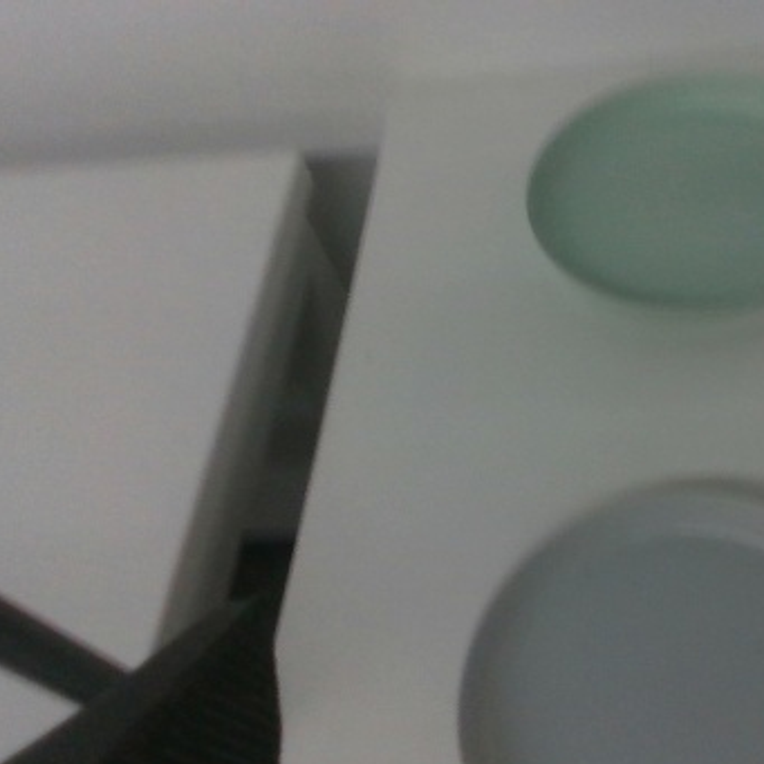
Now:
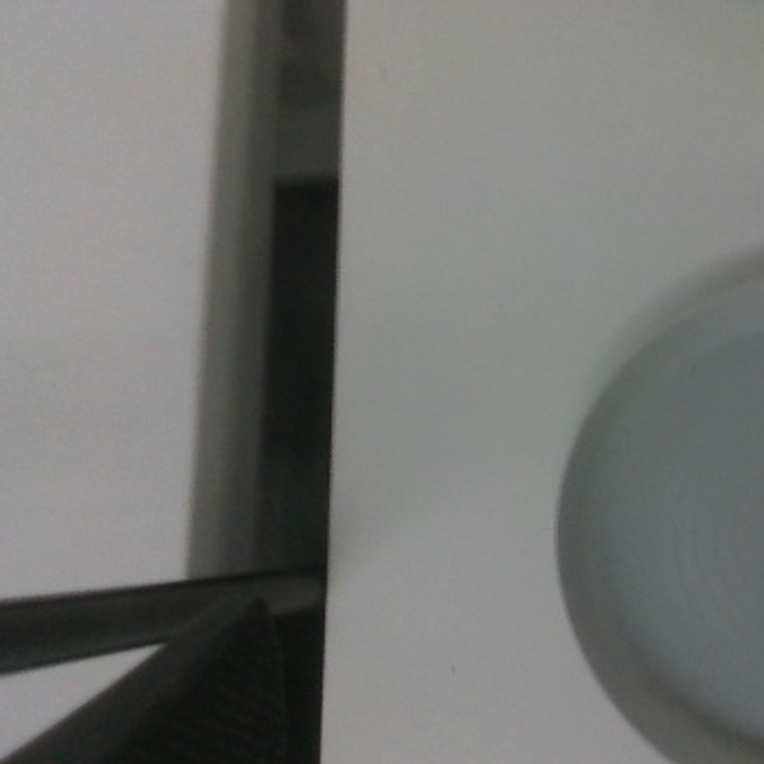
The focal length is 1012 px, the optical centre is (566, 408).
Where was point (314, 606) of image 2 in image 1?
hidden
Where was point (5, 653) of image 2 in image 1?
[16, 640]
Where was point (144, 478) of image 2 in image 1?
[127, 637]
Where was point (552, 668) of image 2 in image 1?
out of view
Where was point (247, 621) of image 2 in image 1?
on the gripper
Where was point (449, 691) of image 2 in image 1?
out of view
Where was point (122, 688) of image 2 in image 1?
on the gripper
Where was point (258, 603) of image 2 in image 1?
on the gripper
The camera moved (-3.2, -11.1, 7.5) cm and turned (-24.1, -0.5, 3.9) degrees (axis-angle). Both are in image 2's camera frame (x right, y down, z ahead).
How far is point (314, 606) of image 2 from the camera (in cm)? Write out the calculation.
In image 1: hidden, so can't triangulate
Estimated depth ≈ 38.5 cm
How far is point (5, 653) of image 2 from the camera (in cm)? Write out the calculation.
In image 1: (16, 640)
Lens distortion: small
With the camera's turn undone = (16, 640) rotated by (24.1, 0.5, -3.9) degrees = (37, 244)
Parallax in y = 244 − 653 = -409 px
Pixels from centre = 244 − 408 = -164 px
Depth = (focal length × move down − pixels from centre × move ahead) ÷ parallax = (1012 × (-11.1) − (-164) × 7.5) ÷ (-409) = (-11233.2 − (-1230)) ÷ (-409) = -10003.2 ÷ (-409) = 24.5 cm
